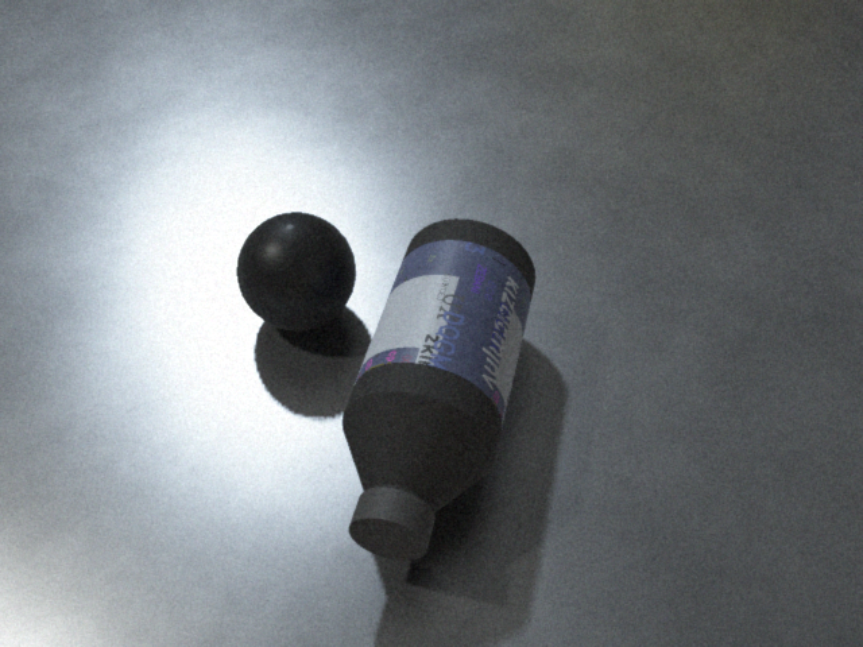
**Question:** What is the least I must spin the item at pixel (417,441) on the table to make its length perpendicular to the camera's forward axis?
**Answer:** about 76°

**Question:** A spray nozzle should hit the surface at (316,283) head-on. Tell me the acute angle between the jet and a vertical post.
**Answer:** about 62°

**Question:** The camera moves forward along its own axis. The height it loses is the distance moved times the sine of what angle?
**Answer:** about 48°

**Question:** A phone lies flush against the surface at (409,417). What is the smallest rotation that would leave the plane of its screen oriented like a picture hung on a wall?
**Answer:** about 57°

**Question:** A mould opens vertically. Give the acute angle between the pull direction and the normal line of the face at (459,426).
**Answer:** about 48°

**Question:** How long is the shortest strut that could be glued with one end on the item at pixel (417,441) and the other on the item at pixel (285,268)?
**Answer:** about 2.1 cm

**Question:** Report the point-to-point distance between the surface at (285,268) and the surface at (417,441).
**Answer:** about 11.3 cm

